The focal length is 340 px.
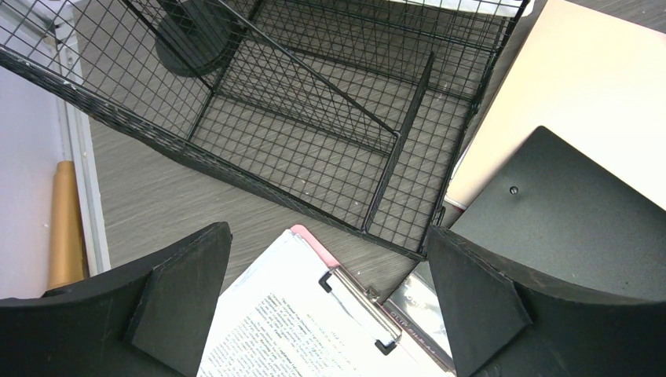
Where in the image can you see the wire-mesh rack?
[314, 133]

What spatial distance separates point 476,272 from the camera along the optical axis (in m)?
0.098

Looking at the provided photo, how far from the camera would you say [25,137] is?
1.434ft

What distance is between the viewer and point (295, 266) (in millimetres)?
356

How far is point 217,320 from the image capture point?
354 millimetres

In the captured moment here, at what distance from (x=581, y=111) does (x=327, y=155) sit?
0.879 ft

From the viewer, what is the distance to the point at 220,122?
1.364ft

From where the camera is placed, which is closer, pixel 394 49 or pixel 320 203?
pixel 320 203

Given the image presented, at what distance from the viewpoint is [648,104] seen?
0.337m

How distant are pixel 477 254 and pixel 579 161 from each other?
12.21 inches

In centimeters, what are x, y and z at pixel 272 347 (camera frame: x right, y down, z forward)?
(-6.1, 15.9, 34.0)

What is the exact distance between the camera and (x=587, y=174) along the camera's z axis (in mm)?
332

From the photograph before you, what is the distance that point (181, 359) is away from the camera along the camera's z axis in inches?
4.03

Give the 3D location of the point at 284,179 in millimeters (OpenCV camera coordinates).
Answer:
(-55, -11, 386)

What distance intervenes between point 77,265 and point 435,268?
0.441 meters

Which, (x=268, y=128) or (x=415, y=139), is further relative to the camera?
(x=268, y=128)

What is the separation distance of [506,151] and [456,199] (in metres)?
0.073

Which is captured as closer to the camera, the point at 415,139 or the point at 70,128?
the point at 415,139
